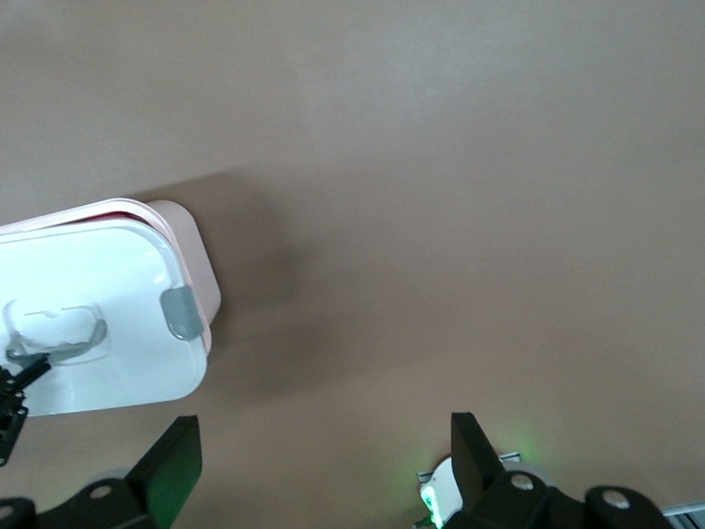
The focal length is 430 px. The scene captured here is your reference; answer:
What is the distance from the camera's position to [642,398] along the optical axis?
0.72 m

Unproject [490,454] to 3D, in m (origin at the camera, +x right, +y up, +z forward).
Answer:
(0.038, -0.053, 0.119)

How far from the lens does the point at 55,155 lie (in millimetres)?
607

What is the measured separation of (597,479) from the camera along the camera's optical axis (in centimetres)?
77.9

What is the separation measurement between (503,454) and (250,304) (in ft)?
1.72

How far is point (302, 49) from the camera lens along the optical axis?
55.6cm

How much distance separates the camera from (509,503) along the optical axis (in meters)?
0.10

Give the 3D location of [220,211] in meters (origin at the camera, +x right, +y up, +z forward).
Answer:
(-0.198, 0.082, 0.629)

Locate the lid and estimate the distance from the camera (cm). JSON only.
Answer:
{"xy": [111, 270], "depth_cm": 48.0}

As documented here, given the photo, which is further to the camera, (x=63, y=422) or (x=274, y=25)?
(x=63, y=422)

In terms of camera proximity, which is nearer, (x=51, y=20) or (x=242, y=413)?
(x=51, y=20)

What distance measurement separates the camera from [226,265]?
2.157 feet

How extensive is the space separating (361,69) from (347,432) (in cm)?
58.9

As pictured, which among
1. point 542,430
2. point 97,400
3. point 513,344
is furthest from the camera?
point 542,430

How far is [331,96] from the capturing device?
0.57 metres

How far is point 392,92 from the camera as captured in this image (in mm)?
571

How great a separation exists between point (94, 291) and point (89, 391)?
138 mm

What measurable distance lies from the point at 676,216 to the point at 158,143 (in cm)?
75.6
